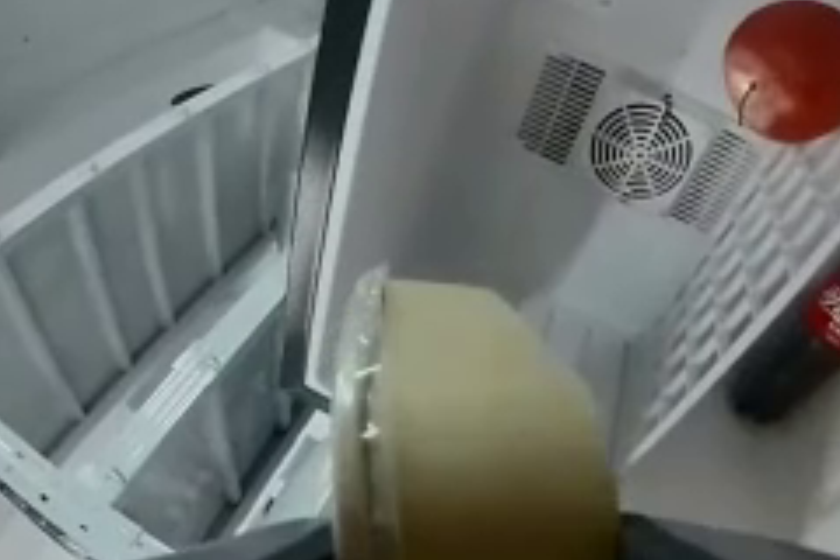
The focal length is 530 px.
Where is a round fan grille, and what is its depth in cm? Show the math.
Pixel: (638, 152)
Opposite edges: (605, 115), (674, 184)
Size in the image = sqrt((674 - 605)^2 + (184 - 115)^2) = 98 px
Actual size: about 7.9 cm
Depth = focal length * actual size / size in the image = 530 * 7.9 / 98 = 42.7 cm
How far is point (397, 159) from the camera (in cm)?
30.3
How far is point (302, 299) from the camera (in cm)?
31.6
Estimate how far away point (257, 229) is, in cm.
152.0
